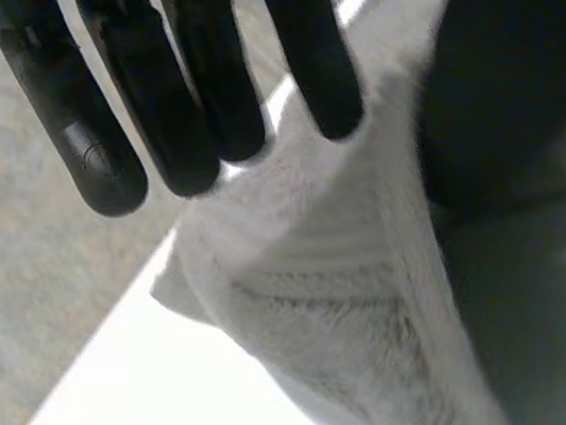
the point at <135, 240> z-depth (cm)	62.8
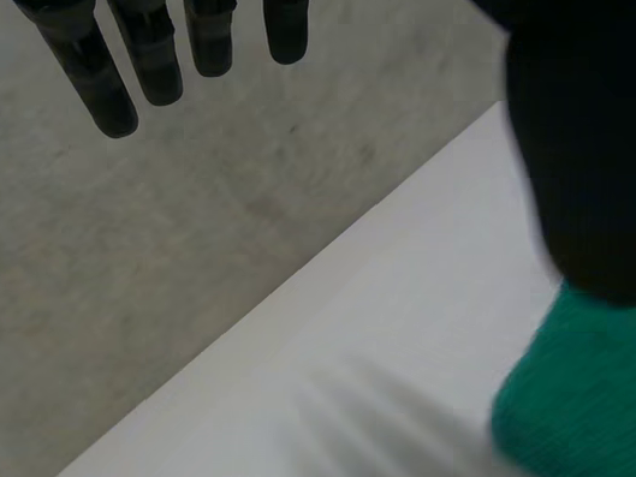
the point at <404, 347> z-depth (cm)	35.7
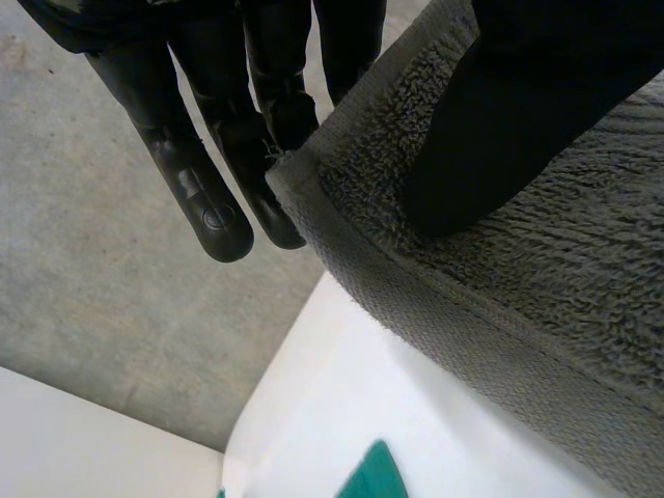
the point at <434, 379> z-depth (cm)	21.3
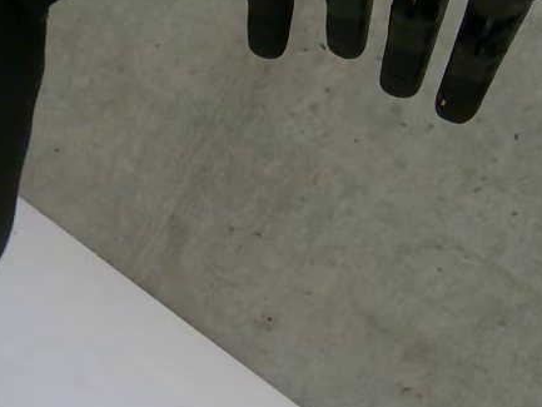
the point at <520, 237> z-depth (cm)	60.4
